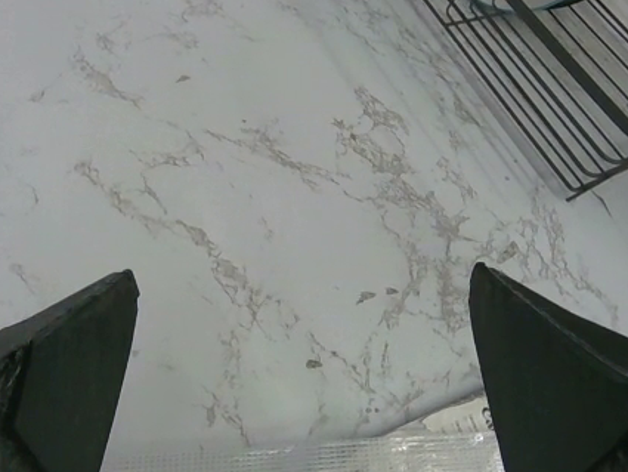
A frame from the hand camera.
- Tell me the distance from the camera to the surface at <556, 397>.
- 9.9 cm
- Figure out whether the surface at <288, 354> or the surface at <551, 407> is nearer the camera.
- the surface at <551, 407>
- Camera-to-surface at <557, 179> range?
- 50.1 cm
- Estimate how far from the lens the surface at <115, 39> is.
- 46.9 cm
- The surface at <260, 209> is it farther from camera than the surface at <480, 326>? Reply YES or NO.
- YES
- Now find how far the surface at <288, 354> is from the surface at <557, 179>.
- 28.6 cm
